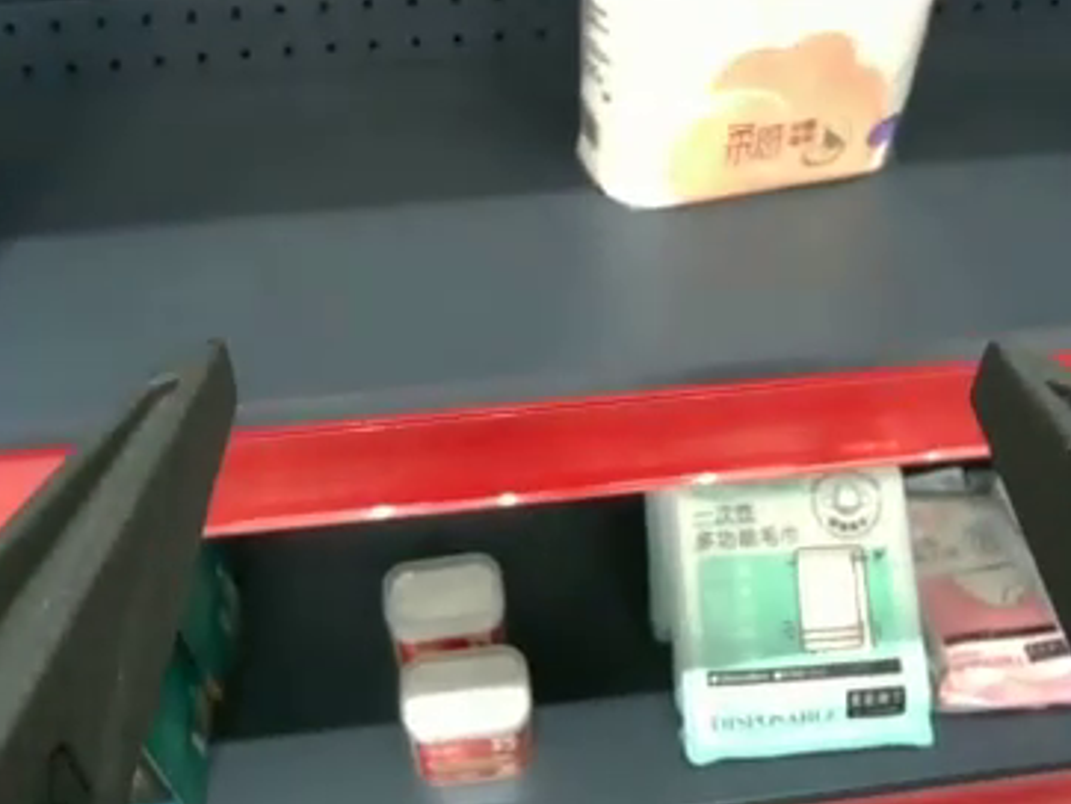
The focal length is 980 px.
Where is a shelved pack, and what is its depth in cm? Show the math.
Location: (761, 28)
Endpoints: (581, 36), (924, 36)
Size in pixels = 924 - 581 = 343 px
Actual size: about 15.0 cm
Depth = focal length * actual size / size in pixels = 980 * 15.0 / 343 = 42.9 cm
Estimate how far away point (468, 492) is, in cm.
36.1
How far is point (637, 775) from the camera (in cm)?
69.3
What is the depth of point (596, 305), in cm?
40.2
